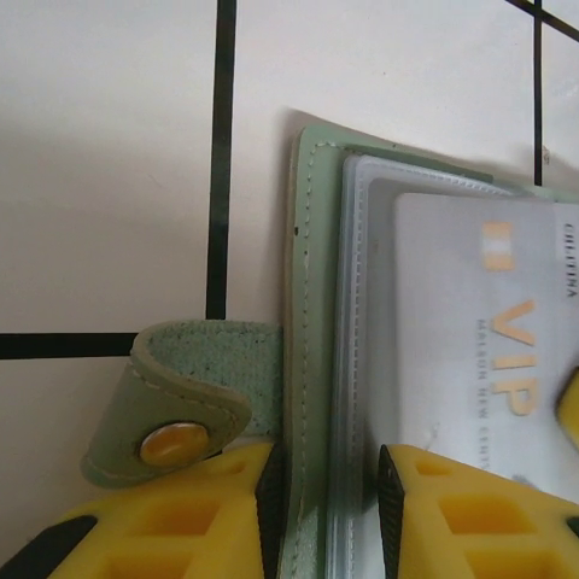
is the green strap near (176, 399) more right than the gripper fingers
No

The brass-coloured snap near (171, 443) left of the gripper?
Yes

